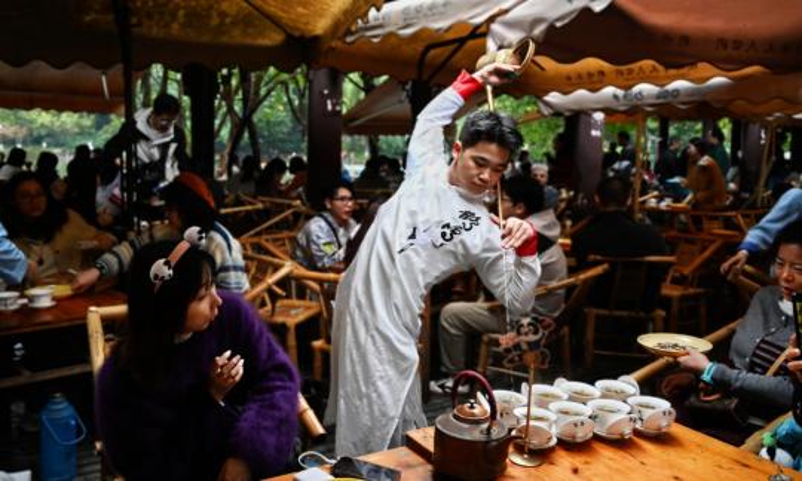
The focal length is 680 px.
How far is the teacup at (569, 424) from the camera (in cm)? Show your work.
Endpoints: (554, 423), (594, 423)
Actual size ~ 13.8 cm
Size in pixels = 594 - 554 = 40 px
Distance from the camera = focal length * actual size / size in pixels = 680 * 13.8 / 40 = 234.6 cm
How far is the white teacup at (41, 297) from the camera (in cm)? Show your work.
Endpoints: (25, 294), (53, 294)
Actual size ~ 17.2 cm
Size in pixels = 53 - 25 = 28 px
Distance from the camera = focal length * actual size / size in pixels = 680 * 17.2 / 28 = 417.7 cm
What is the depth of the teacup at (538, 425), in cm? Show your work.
Endpoints: (536, 406), (536, 449)
Actual size ~ 14.8 cm
Size in pixels = 449 - 406 = 43 px
Distance from the camera = focal length * actual size / size in pixels = 680 * 14.8 / 43 = 234.0 cm
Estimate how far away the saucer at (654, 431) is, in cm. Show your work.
Endpoints: (634, 431), (668, 433)
Actual size ~ 12.2 cm
Size in pixels = sqrt((668 - 634)**2 + (433 - 431)**2) = 34 px
Distance from the camera = focal length * actual size / size in pixels = 680 * 12.2 / 34 = 244.0 cm
